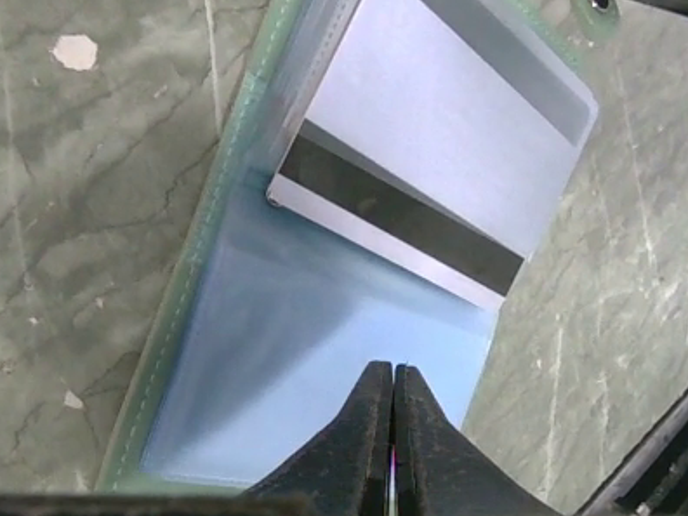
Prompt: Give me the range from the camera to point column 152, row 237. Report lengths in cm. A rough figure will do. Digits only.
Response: 15

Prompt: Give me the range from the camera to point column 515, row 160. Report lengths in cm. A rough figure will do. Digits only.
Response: 18

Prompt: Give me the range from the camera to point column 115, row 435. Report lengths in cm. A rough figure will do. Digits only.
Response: 15

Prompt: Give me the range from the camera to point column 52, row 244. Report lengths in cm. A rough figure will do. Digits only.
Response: 14

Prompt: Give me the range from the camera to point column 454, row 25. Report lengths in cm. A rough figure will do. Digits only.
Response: 16

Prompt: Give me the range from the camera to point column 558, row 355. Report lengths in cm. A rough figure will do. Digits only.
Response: 24

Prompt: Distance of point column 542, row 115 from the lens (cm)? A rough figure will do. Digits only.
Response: 18

